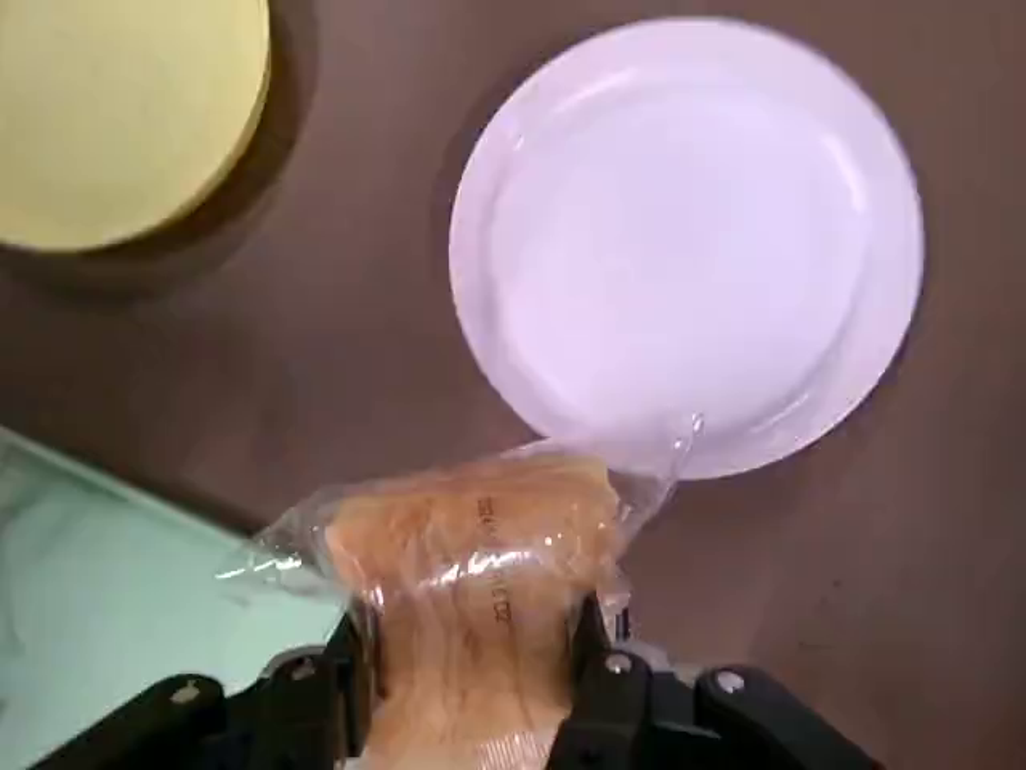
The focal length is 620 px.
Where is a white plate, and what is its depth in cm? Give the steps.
Location: (685, 236)
Opposite edges: (464, 176), (913, 308)
Span in the image = √((913 − 464)² + (308 − 176)²) = 468 px
Actual span ≈ 18.8 cm
Distance from the camera = focal length × actual span / span in the image = 620 × 18.8 / 468 = 24.9 cm
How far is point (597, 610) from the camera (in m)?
0.130
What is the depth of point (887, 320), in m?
0.245
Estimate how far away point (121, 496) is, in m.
0.278
